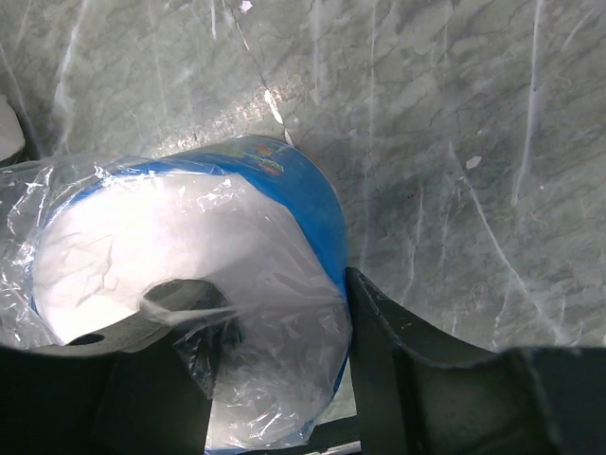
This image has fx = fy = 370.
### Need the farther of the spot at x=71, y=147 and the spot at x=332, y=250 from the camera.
spot at x=71, y=147

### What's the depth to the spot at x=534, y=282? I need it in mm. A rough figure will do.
209

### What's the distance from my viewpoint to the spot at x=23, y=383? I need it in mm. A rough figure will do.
42

